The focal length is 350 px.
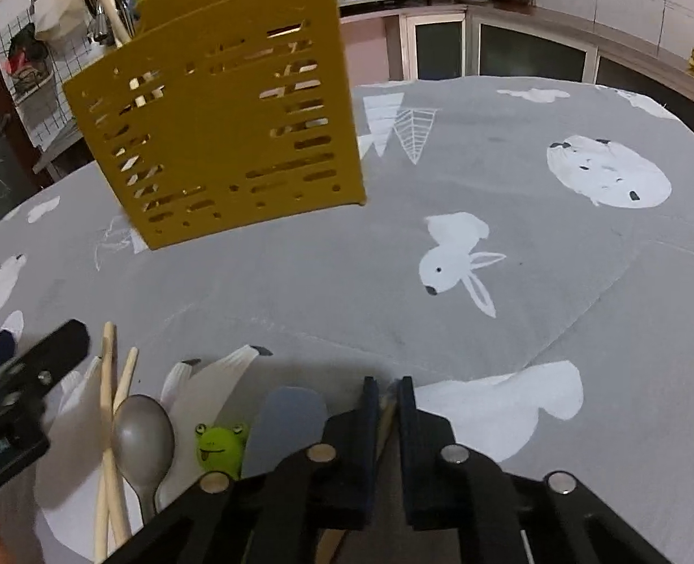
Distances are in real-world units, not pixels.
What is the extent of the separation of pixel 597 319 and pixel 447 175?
0.410 feet

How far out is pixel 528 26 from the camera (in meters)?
0.829

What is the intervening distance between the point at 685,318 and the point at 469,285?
12.2 centimetres

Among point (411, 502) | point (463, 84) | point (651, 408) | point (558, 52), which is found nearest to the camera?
point (411, 502)

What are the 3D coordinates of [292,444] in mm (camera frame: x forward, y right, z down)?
(111, -20, 56)

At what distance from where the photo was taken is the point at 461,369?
12.7 centimetres

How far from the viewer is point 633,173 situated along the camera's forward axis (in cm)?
18.7

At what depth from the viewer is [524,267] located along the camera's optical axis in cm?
15.2

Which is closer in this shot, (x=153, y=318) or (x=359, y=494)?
(x=359, y=494)

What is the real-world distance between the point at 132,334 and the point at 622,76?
4.117 ft

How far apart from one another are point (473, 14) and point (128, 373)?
1.478 meters

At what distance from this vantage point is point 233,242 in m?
0.199

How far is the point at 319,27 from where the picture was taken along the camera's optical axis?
0.128m

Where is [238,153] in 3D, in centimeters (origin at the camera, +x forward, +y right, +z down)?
(17.3, -6.0, -6.9)

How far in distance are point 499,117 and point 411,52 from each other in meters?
1.068

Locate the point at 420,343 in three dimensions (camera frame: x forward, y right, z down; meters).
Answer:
(0.137, 0.029, 0.025)

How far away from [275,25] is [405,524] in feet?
0.674

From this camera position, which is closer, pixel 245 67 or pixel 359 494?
pixel 359 494

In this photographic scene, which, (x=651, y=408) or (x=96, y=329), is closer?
(x=651, y=408)

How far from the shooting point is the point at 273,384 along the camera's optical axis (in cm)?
13.6

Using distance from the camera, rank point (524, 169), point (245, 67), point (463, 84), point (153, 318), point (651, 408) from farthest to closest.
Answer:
point (463, 84), point (524, 169), point (153, 318), point (245, 67), point (651, 408)

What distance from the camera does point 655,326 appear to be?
0.381ft

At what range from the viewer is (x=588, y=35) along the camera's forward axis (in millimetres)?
666
